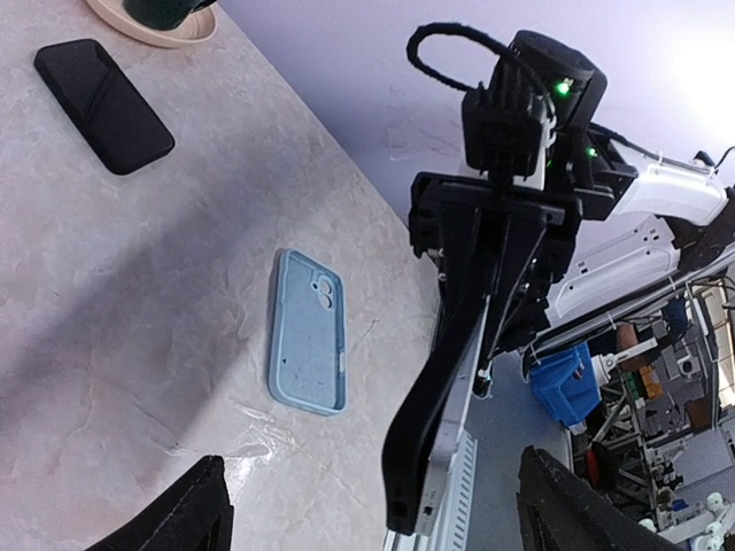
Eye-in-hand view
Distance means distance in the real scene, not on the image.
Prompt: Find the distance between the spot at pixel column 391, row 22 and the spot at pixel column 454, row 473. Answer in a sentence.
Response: The direct distance between the spot at pixel column 391, row 22 and the spot at pixel column 454, row 473 works out to 25.3 inches.

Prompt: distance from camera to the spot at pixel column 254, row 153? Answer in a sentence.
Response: Along the camera's viewing axis, the spot at pixel column 254, row 153 is 16.5 inches out.

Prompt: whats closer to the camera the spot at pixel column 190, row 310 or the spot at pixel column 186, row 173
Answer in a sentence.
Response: Between the spot at pixel column 190, row 310 and the spot at pixel column 186, row 173, the one that comes first in depth is the spot at pixel column 190, row 310.

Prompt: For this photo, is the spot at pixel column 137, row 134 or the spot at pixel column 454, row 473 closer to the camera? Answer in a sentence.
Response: Of the spot at pixel column 454, row 473 and the spot at pixel column 137, row 134, the one nearer the lens is the spot at pixel column 137, row 134.

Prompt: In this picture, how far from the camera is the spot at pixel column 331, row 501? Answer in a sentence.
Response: The spot at pixel column 331, row 501 appears at a camera distance of 11.3 inches.

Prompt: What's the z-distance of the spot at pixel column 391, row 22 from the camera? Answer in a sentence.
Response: In camera coordinates, the spot at pixel column 391, row 22 has a depth of 21.7 inches.

